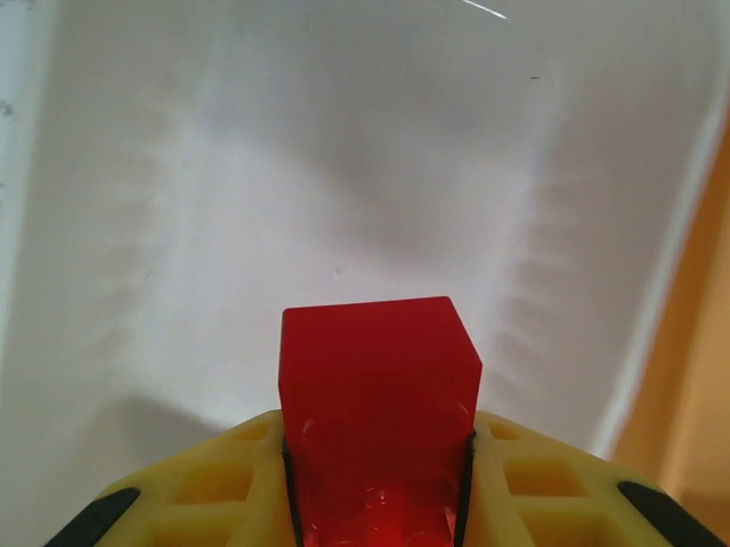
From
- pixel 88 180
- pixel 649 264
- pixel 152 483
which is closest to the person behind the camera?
pixel 152 483

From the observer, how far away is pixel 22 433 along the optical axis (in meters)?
0.17

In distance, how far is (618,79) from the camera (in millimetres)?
140

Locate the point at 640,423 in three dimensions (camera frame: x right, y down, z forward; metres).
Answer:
(0.088, 0.049, 0.143)

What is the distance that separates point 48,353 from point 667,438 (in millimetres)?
215

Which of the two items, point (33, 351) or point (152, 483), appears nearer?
point (152, 483)

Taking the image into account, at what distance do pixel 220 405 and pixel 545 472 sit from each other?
0.456 ft

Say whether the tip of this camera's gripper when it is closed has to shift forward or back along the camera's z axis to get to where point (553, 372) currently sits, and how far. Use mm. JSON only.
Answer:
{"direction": "forward", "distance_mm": 64}

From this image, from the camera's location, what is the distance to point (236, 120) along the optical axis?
157 millimetres

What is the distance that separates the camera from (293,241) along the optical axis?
0.17 m

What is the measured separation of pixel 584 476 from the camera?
0.06m

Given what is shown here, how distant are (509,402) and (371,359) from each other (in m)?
0.13

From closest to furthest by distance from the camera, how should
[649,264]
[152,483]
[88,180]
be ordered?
[152,483]
[649,264]
[88,180]

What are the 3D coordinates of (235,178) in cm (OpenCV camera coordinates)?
(-4.8, -3.5, 16.1)

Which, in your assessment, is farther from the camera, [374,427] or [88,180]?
[88,180]

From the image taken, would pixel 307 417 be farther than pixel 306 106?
No

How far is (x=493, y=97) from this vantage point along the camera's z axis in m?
0.17

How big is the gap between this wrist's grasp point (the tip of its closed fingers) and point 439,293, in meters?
0.09

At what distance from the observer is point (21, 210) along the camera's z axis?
0.16 m

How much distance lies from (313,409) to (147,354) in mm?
130

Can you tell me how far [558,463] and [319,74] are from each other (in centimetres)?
14.3

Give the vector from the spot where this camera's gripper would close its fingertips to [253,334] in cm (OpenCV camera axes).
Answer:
(-4.7, -1.1, 7.9)

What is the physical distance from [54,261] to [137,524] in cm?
14.2

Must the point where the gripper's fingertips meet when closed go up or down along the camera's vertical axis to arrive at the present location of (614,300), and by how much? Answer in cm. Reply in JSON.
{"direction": "up", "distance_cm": 2.6}

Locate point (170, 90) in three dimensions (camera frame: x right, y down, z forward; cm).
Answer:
(-6.9, -6.4, 15.4)

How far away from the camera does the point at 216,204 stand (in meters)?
0.16

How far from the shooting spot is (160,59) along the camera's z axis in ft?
0.50
